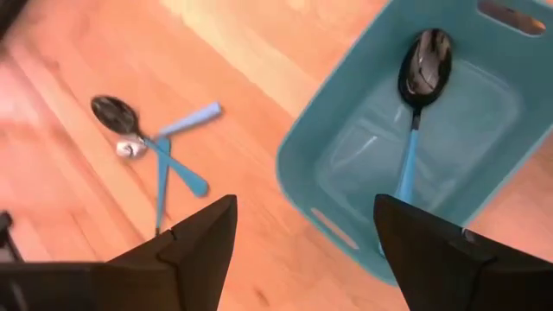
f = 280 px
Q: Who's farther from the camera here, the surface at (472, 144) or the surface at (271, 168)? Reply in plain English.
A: It would be the surface at (271, 168).
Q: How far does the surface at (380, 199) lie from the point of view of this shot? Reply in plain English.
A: Depth: 0.102m.
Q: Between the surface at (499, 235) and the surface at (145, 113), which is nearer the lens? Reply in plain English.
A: The surface at (499, 235).
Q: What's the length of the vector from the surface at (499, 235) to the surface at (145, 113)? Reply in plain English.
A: Looks like 0.406m.
